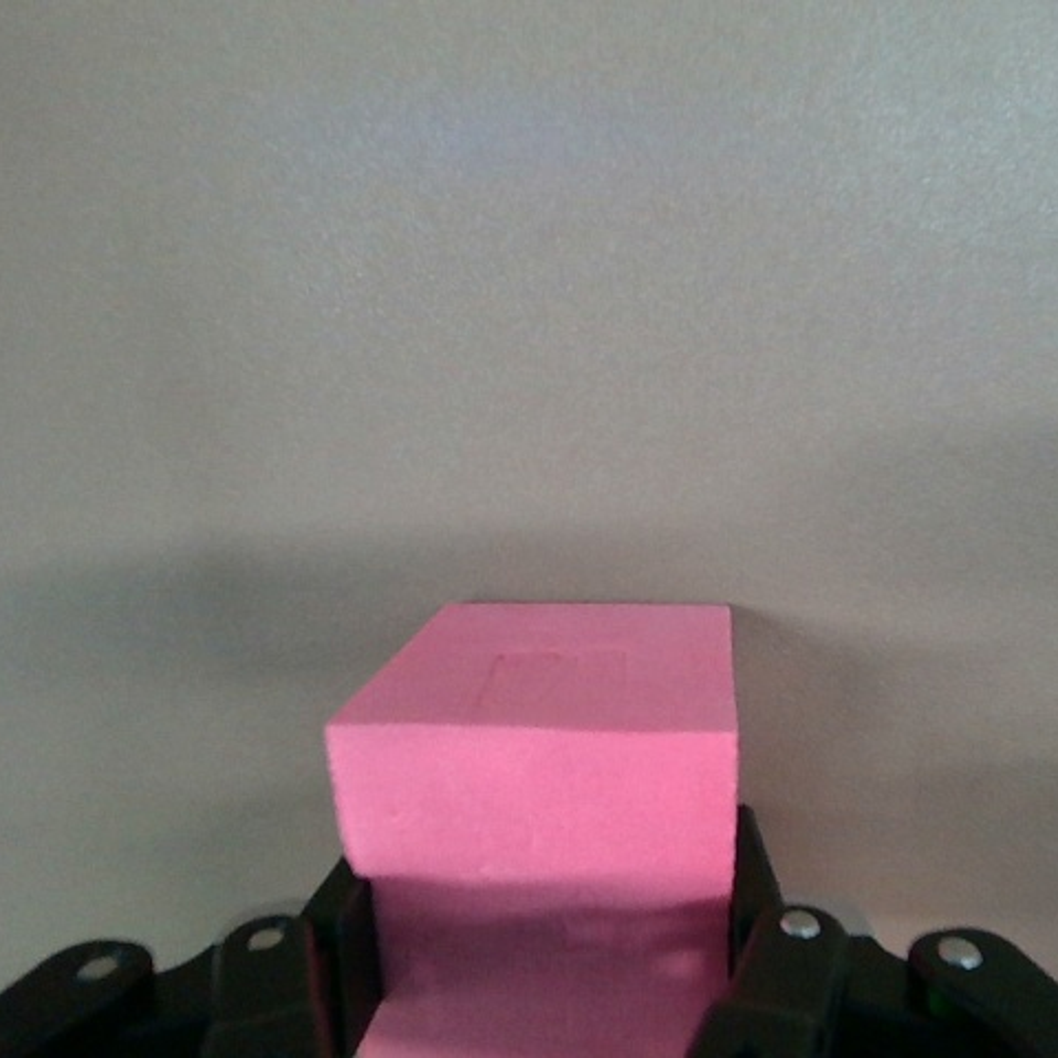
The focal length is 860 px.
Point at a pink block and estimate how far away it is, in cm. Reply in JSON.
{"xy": [532, 770], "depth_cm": 11.6}
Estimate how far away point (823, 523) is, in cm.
16.9
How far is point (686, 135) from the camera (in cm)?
15.9
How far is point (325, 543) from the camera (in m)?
0.185
